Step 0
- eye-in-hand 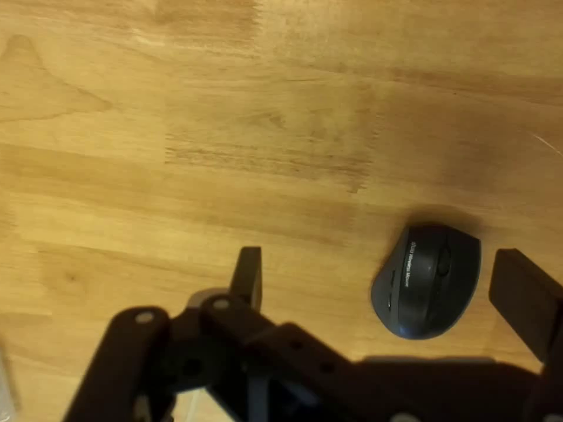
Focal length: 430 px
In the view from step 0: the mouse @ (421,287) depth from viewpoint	29.6 centimeters
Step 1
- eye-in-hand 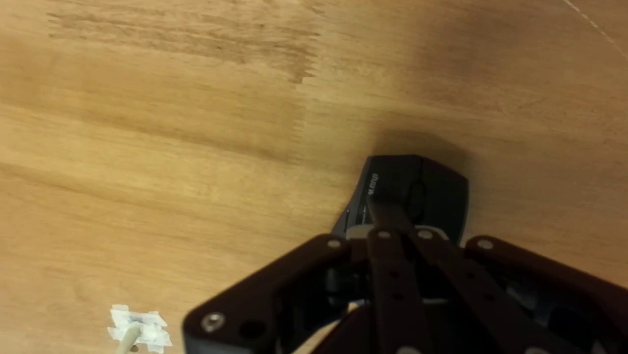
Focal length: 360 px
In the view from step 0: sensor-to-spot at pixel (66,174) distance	30.0 centimeters
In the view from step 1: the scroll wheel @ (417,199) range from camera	17.9 centimeters
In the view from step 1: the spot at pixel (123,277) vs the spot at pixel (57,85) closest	The spot at pixel (57,85)
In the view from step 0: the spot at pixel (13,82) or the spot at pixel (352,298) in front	The spot at pixel (13,82)
